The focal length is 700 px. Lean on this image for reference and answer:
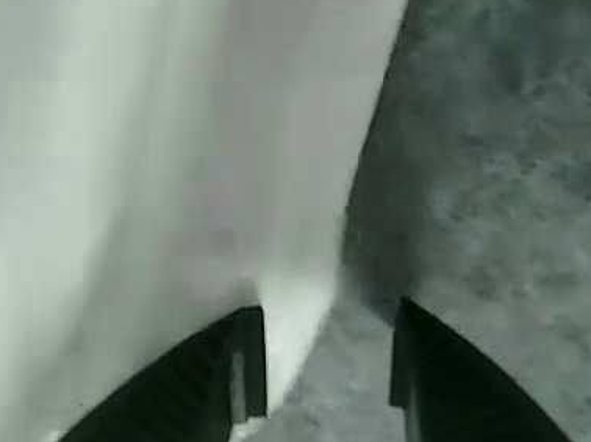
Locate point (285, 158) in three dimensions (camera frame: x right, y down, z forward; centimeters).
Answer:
(-0.2, -1.3, 14.3)

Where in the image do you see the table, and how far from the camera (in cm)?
(590, 144), 12.1 cm

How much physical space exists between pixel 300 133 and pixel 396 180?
0.083 ft

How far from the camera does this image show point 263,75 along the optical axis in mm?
139

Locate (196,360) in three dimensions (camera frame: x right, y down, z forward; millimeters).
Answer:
(-19, 27, 137)

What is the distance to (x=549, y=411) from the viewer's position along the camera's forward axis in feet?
0.464

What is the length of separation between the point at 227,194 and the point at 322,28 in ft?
0.130

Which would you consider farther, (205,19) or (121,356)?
(121,356)

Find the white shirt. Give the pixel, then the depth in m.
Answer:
[91,113], 0.143 m

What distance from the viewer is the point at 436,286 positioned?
0.132 meters

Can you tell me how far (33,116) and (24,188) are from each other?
0.016 m

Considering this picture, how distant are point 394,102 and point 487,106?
0.016 m

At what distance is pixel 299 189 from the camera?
144 mm

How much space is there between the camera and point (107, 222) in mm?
152

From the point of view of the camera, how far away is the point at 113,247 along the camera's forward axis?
0.154m

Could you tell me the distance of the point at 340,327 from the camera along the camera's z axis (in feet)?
0.449

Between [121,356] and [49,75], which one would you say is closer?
[49,75]

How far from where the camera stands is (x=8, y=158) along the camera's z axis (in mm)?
147

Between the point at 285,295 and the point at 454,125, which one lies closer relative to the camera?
the point at 454,125
